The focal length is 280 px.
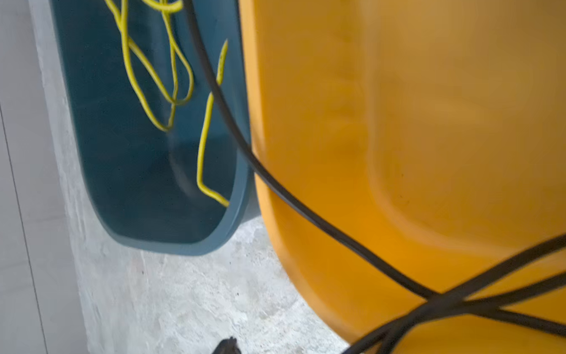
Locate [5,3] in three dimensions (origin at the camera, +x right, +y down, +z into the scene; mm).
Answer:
(-425, -251, 480)

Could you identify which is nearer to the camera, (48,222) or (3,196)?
(3,196)

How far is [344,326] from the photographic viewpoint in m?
0.08

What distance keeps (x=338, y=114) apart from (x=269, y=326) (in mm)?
149

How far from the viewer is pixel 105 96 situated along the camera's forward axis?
0.21 metres

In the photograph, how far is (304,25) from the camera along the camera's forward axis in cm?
10.6

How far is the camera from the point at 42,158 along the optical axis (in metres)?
0.51

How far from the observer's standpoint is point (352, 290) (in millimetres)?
92

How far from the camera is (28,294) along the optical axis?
19.24 inches

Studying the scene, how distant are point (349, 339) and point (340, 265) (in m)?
0.02

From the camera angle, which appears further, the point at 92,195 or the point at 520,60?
the point at 92,195

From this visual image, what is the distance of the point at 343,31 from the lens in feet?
0.41

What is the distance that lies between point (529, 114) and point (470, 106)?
0.02 meters

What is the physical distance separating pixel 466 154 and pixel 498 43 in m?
0.04

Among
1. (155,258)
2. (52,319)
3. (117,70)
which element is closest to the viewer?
(117,70)

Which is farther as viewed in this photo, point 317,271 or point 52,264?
point 52,264

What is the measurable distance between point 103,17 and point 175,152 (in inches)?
3.97

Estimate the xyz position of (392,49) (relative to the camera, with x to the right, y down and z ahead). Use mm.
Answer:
(48, -51, 123)

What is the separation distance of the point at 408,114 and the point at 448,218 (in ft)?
0.15

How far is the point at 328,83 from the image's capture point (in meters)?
0.12

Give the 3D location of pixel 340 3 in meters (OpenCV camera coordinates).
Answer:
(0.025, -0.068, 0.123)

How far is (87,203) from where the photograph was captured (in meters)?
0.40

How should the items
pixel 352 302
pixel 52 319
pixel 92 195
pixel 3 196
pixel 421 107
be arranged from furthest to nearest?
pixel 52 319 → pixel 3 196 → pixel 92 195 → pixel 421 107 → pixel 352 302
